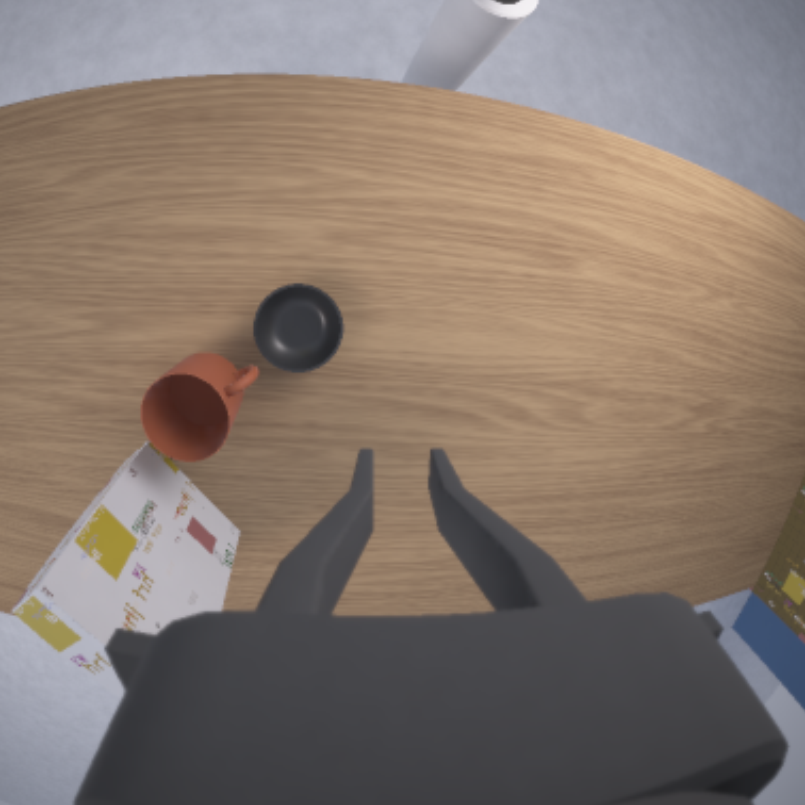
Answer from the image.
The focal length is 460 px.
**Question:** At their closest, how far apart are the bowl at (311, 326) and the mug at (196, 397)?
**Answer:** About 12 mm.

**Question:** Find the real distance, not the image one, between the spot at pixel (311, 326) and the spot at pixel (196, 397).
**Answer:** About 142 mm.

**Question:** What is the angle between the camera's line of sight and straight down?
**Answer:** About 21 deg.

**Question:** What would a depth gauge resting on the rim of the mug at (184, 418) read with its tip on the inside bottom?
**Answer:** About 83 mm.

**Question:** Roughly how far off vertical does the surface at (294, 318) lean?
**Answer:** About 89 deg.

